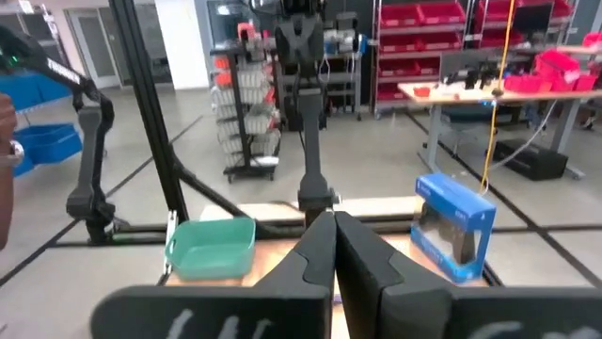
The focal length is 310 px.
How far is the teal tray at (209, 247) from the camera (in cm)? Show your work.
Real size ≈ 14.7 cm
Opposite edges: (209, 220), (212, 279)
Apparent size = √((212 − 209)² + (279 − 220)²) = 59 px
Distance from the camera = focal length × real size / apparent size = 310 × 14.7 / 59 = 77.2 cm
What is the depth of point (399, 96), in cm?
395.3
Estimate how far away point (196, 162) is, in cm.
314.0
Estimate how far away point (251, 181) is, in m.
2.710
